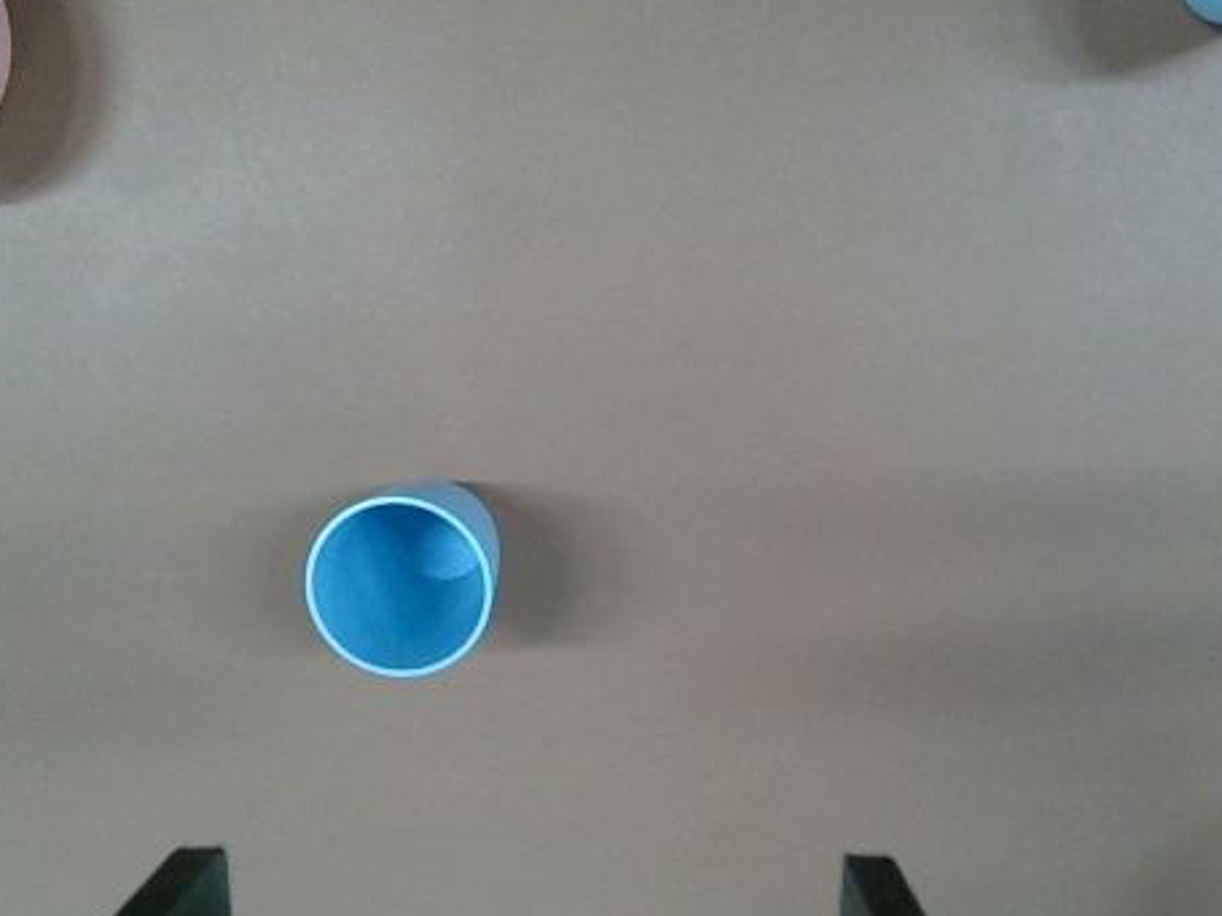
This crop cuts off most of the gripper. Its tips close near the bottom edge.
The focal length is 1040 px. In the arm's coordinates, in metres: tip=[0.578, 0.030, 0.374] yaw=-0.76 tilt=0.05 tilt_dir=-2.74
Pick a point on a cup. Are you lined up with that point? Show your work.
Cup: pixel (406, 562)
Where the gripper would land: (600, 498)
Error right in the image ≈ -0.097 m
Error up in the image ≈ -0.029 m
Image right, in the arm's axes = (cos(yaw), sin(yaw)) = (cos(-0.76), sin(-0.76)) = (0.725, -0.689)
Image up, in the arm's axes = (-sin(yaw), cos(yaw)) = (0.689, 0.725)
Move = error right · image right + error up · image up = -0.097 · (0.725, -0.689) + (-0.029) · (0.689, 0.725) = (-0.090, 0.046) m
New position = tip + move = (0.578, 0.030) + (-0.090, 0.046) = (0.488, 0.076) m
Distance to move = √((-0.090)² + 0.046²) = 0.101 m
Lined up (within 0.02 m)? 0.101 ≥ 0.02, so no
